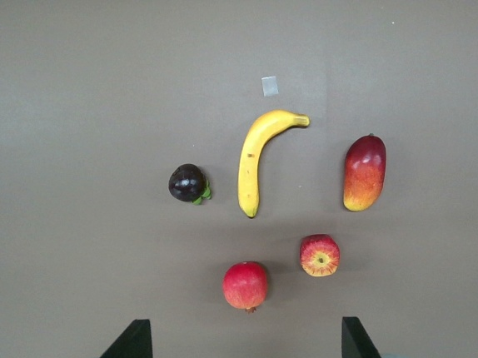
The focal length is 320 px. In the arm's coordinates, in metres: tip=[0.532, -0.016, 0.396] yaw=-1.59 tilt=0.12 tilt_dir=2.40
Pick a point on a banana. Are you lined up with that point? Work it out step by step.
Banana: at (276, 121)
Spot straight below the gripper: (281, 198)
Offset right in the image: about -0.003 m
Offset up in the image: about 0.128 m
Image right, in the arm's axes = (cos(yaw), sin(yaw)) = (cos(-1.59), sin(-1.59)) = (-0.019, -1.000)
Image up, in the arm's axes = (-sin(yaw), cos(yaw)) = (1.000, -0.019)
Move = offset right * image right + offset up * image up = -0.003 * (-0.019, -1.000) + 0.128 * (1.000, -0.019) = (0.128, 0.001) m
Target = tip + move = (0.532, -0.016) + (0.128, 0.001) = (0.660, -0.015) m
Length of the move = sqrt(0.128^2 + 0.001^2) = 0.128 m
Lined up (within 0.02 m)? 0.128 >= 0.02, so no
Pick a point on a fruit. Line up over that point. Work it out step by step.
Fruit: at (365, 161)
Spot straight below the gripper: (281, 198)
Offset right in the image: about 0.130 m
Offset up in the image: about 0.065 m
Image right, in the arm's axes = (cos(yaw), sin(yaw)) = (cos(-1.59), sin(-1.59)) = (-0.019, -1.000)
Image up, in the arm's axes = (-sin(yaw), cos(yaw)) = (1.000, -0.019)
Move = offset right * image right + offset up * image up = 0.130 * (-0.019, -1.000) + 0.065 * (1.000, -0.019) = (0.063, -0.131) m
Target = tip + move = (0.532, -0.016) + (0.063, -0.131) = (0.595, -0.147) m
Length of the move = sqrt(0.063^2 + (-0.131)^2) = 0.145 m
Lined up to begin with (within 0.02 m)? 0.145 >= 0.02, so no
